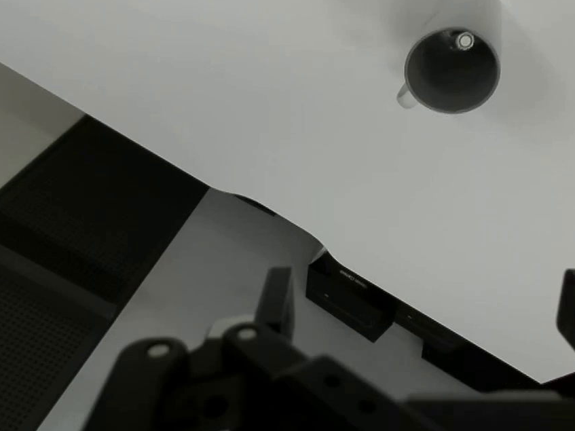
What's farther from the viewpoint: the marker at (464, 41) or pixel (366, 337)?
A. the marker at (464, 41)
B. pixel (366, 337)
Answer: B
What is the Euclidean distance between the marker at (464, 41) and pixel (347, 192)?
A. 19.0 centimetres
B. 37.9 centimetres
Answer: B
Camera distance of pixel (56, 79)?
A. 81.4 centimetres
B. 117.5 centimetres
Answer: A
